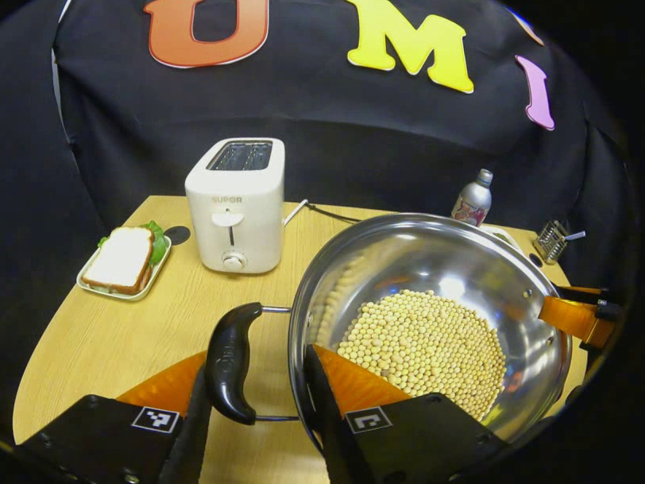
(1) How far from the camera would you say point (269, 327) is?
Options: 20.3 inches | 66.0 inches | 36.6 inches | 11.3 inches
Solution: 11.3 inches
(2) The pot at pixel (427, 327) — depth?
Options: 35.0 inches | 18.0 inches | 9.3 inches
Solution: 9.3 inches
(3) Does point (408, 353) appear closer to the camera than the white toaster at pixel (235, 203) in this picture?
Options: Yes | No
Solution: Yes
(4) Point (299, 168) or the sandwich at pixel (123, 261): which one is nearer the camera?
Options: the sandwich at pixel (123, 261) | point (299, 168)
Solution: the sandwich at pixel (123, 261)
